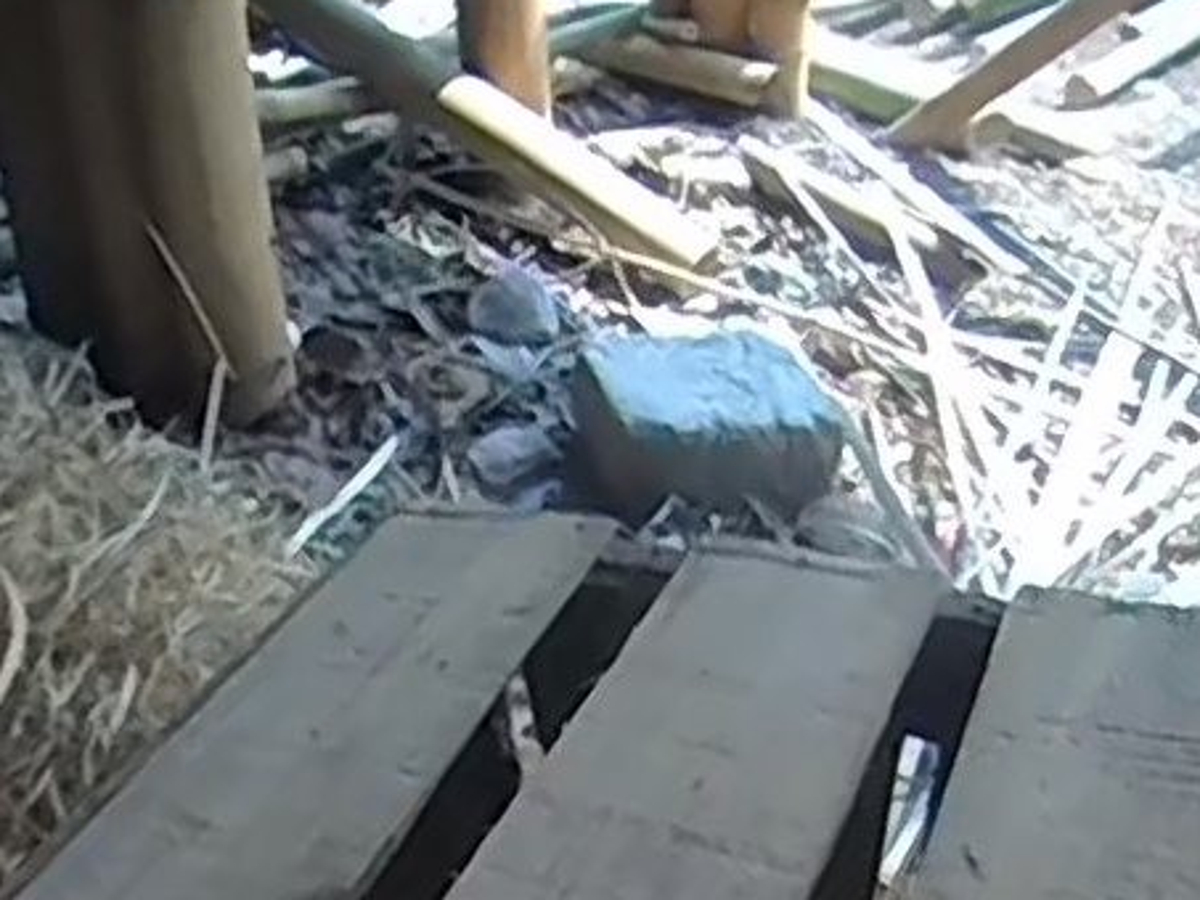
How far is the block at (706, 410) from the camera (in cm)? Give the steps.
Opposite edges: (573, 422), (842, 422)
Real span: about 23.9 cm
Span in pixels = 842 - 573 = 269 px
Focal length: about 1590 px
Distance from the camera = focal length * real span / span in pixels = 1590 * 23.9 / 269 = 141.3 cm
